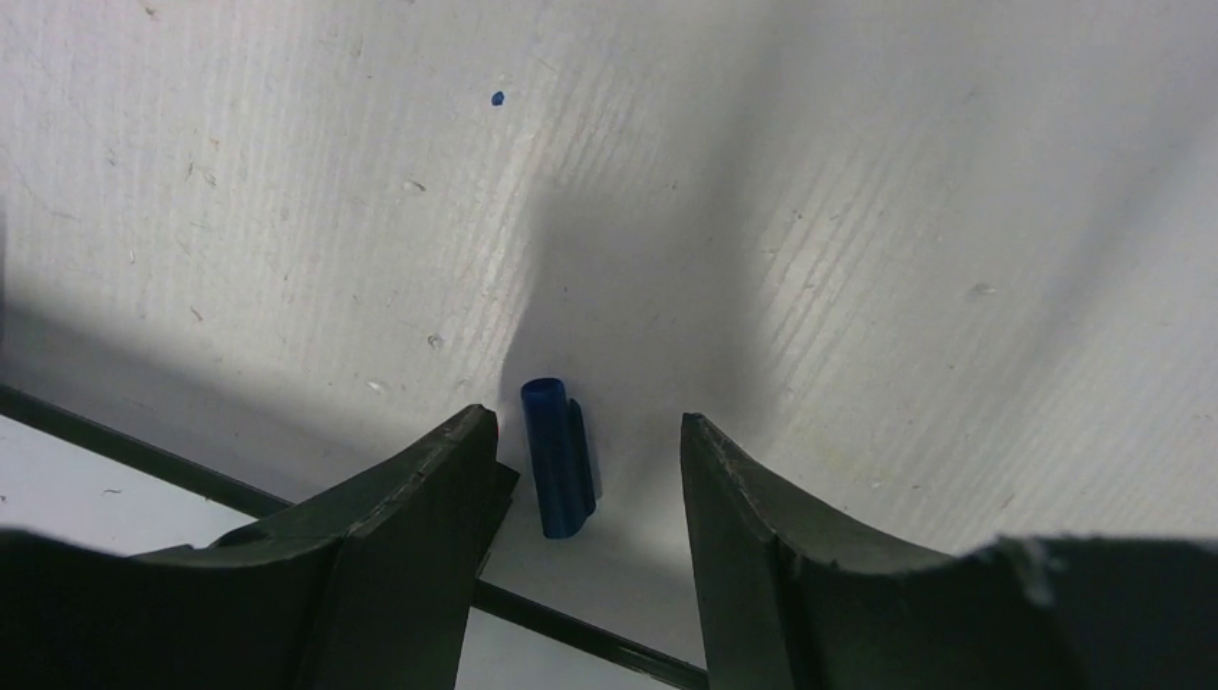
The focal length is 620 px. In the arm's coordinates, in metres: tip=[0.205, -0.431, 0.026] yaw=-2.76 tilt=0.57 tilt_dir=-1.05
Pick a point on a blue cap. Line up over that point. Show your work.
Blue cap: at (558, 460)
Going straight down, the gripper lands at: (588, 408)
Offset right in the image ≈ -0.008 m
Offset up in the image ≈ -0.011 m
Image right, in the arm's axes = (cos(yaw), sin(yaw)) = (cos(-2.76), sin(-2.76)) = (-0.928, -0.372)
Image up, in the arm's axes = (-sin(yaw), cos(yaw)) = (0.372, -0.928)
Move = offset right × image right + offset up × image up = -0.008 × (-0.928, -0.372) + (-0.011) × (0.372, -0.928) = (0.003, 0.013) m
Goal = tip + move = (0.205, -0.431) + (0.003, 0.013) = (0.208, -0.418) m
Length of the move = √(0.003² + 0.013²) = 0.013 m
Lined up to begin with (within 0.02 m)? 0.013 < 0.02, so yes
